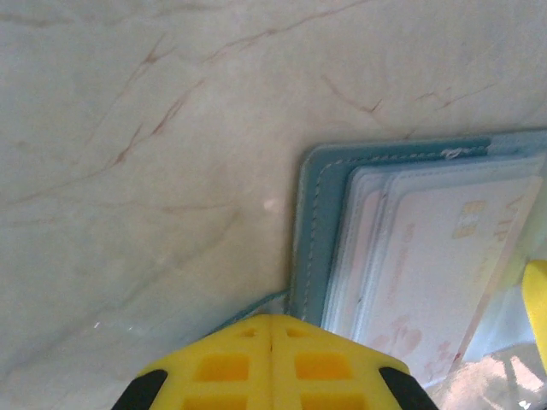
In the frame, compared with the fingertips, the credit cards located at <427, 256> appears higher.
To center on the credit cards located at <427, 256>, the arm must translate right.
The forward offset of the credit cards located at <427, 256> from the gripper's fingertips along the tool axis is 13 millimetres.
